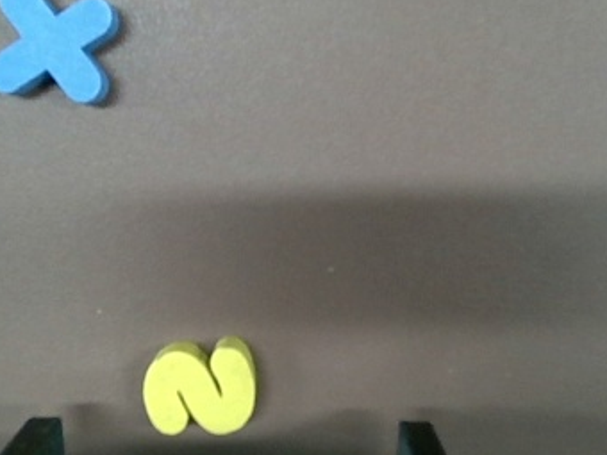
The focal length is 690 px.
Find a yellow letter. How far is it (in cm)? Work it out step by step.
Location: (188, 384)
Opposite edges: (143, 386), (256, 386)
Size in the image = 256 - 143 = 113 px
Actual size ≈ 2.5 cm
Depth = focal length × actual size / size in the image = 690 × 2.5 / 113 = 15.3 cm
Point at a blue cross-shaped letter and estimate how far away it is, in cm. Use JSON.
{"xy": [56, 45], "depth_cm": 14.6}
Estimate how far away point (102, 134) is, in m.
0.15
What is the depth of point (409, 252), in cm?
15.7
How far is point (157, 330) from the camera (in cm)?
16.0
